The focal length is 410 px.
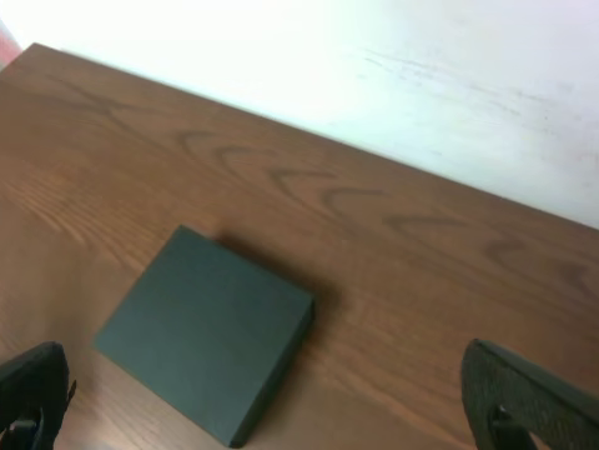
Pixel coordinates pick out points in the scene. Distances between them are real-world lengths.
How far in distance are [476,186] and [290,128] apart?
314mm

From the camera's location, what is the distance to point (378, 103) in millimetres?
611

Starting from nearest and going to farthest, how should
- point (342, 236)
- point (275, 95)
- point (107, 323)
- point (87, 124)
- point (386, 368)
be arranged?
point (107, 323) → point (386, 368) → point (342, 236) → point (275, 95) → point (87, 124)

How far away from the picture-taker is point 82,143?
727mm

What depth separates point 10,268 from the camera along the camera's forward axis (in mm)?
598

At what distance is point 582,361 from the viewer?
1.657 ft

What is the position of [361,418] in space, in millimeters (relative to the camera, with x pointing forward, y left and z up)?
(480, -71, -224)

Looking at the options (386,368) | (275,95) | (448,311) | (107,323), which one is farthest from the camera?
(275,95)

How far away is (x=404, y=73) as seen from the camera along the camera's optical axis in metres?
0.56

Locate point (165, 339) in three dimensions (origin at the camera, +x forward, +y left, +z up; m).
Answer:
(0.451, 0.154, -0.131)

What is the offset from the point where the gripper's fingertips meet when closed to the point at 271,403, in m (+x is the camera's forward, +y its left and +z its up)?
(0.397, 0.025, -0.182)

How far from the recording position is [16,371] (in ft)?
0.24

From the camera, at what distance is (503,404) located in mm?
81

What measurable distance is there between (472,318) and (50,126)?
0.81m

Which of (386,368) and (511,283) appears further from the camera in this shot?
(511,283)

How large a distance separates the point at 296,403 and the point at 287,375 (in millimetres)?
33

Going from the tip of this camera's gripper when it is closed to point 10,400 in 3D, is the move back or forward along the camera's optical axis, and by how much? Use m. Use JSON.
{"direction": "back", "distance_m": 0.022}

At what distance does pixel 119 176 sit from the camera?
68.0 centimetres

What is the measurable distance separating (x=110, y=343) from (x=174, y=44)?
1.750 feet

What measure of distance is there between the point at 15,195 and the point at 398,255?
0.66 meters

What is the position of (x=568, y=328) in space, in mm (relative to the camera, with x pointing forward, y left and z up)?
(525, -324, -125)

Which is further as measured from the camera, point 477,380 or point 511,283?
point 511,283

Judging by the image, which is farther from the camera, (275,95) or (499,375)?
(275,95)

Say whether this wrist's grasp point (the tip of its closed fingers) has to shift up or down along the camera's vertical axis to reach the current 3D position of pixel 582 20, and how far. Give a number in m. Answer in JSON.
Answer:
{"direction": "up", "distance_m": 0.237}

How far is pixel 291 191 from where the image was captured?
0.65 meters

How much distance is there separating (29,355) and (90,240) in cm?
60.5

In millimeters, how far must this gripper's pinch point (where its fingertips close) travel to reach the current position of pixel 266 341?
365
